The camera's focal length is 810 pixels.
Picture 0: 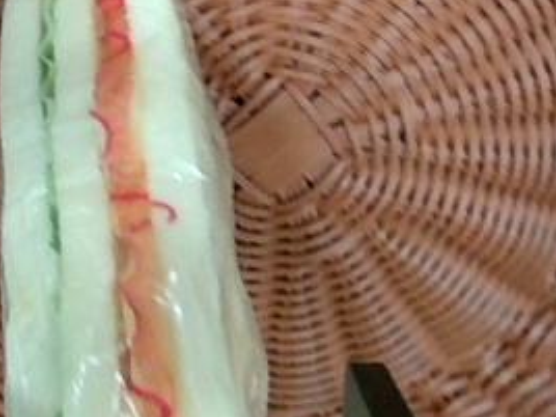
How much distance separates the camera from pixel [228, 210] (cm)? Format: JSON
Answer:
{"result_cm": 21.4}
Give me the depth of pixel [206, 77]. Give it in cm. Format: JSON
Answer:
{"result_cm": 24.4}
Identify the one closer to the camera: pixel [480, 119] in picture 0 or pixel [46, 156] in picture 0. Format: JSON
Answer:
{"result": "pixel [46, 156] in picture 0"}
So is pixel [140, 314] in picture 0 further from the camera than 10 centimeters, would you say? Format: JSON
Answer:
{"result": true}
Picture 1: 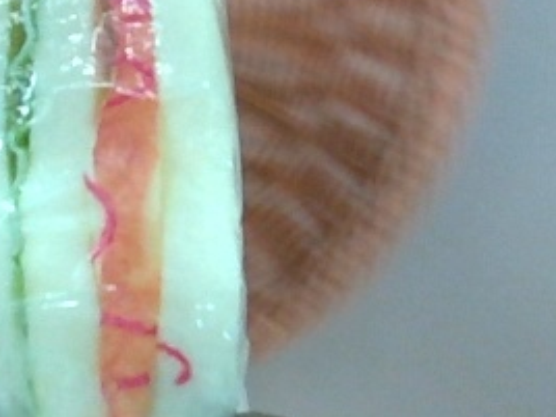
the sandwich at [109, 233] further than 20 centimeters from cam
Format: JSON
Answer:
{"result": false}
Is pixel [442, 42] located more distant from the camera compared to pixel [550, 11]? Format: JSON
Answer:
{"result": false}
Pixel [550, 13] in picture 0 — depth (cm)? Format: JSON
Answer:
{"result_cm": 24.8}
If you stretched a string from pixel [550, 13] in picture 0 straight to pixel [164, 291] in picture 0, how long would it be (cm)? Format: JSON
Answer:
{"result_cm": 14.9}
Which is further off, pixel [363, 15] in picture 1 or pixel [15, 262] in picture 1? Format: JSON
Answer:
{"result": "pixel [363, 15] in picture 1"}
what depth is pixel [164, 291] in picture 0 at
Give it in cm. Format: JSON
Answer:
{"result_cm": 17.7}
